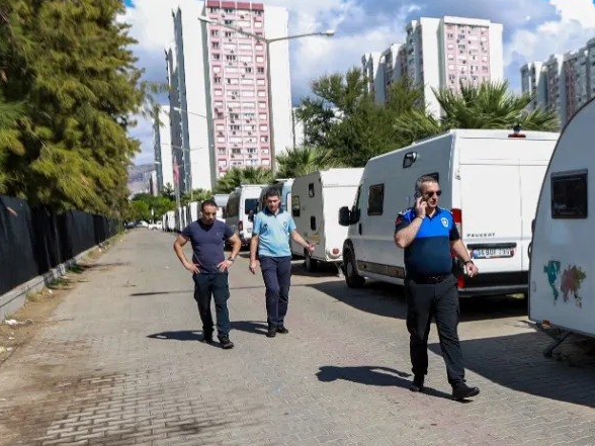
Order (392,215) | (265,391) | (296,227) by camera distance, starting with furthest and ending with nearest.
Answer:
(296,227) → (392,215) → (265,391)

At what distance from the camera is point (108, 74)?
921 inches

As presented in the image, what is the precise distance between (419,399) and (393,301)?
811cm

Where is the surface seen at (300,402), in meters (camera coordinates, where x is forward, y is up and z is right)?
(7.63, -1.73, 0.06)

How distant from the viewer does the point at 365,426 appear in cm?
650

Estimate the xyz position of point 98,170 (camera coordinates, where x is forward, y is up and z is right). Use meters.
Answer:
(22.90, 1.36, -5.04)

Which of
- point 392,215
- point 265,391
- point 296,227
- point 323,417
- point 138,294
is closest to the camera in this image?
point 323,417

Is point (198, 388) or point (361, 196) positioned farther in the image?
point (361, 196)

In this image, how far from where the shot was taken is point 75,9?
71.7 ft

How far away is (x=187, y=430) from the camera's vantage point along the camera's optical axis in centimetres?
705

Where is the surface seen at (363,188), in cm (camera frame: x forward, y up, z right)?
(1645, 71, 144)

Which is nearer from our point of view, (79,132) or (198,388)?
(198,388)

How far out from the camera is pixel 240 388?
335 inches

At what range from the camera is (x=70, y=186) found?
825 inches

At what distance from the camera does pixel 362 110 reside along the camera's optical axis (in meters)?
37.0

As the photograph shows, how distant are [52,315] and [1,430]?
973 centimetres

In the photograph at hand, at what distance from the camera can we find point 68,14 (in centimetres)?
2059

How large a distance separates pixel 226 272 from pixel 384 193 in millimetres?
4591

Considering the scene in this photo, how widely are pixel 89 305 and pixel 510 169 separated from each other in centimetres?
1045

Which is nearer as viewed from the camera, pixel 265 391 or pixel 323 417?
pixel 323 417

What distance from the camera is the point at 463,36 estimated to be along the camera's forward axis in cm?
6949

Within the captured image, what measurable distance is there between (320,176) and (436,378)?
13.1m

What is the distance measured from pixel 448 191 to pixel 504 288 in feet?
5.79
